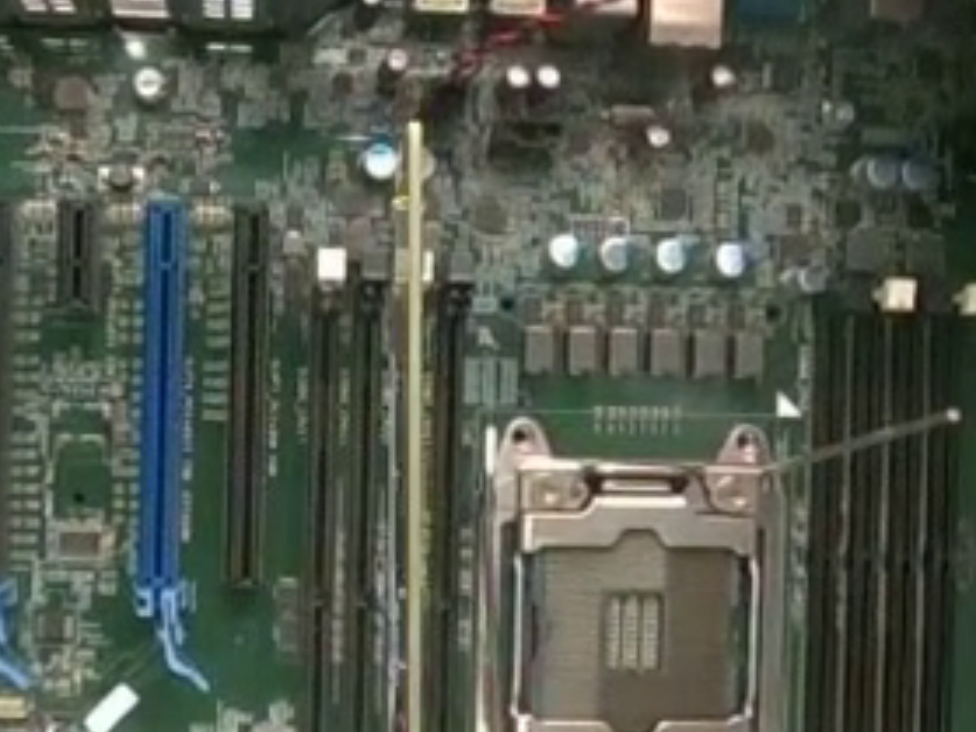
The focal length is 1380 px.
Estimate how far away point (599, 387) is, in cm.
33.7
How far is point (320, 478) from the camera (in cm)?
33.0
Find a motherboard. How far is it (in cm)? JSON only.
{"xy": [145, 387], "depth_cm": 32.0}
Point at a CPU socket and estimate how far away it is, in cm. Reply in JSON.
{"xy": [634, 572], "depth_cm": 33.5}
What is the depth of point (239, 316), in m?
0.323
